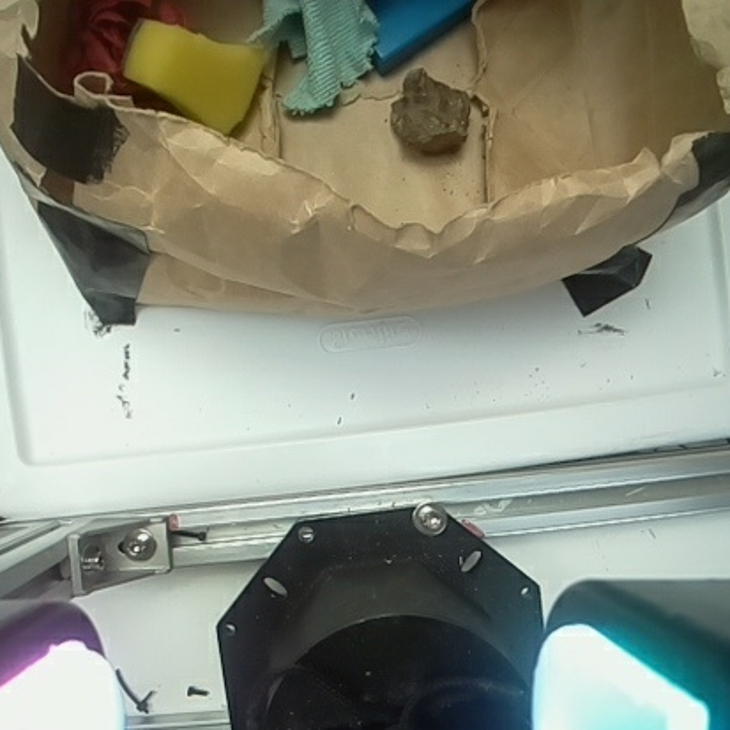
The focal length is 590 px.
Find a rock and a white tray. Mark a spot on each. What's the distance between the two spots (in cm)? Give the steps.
Rock: pixel (433, 110), depth: about 26.1 cm
White tray: pixel (354, 398), depth: about 28.9 cm
Difference in the image plane: about 13.5 cm
Depth difference = 28.9 - 26.1 = 2.8 cm
Total distance = sqrt(difference in the image plane^2 + depth difference^2) = sqrt(13.5^2 + 2.8^2) = 13.8 cm
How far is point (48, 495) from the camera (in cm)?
29.3
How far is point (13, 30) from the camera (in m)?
0.16
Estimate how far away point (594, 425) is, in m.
0.28
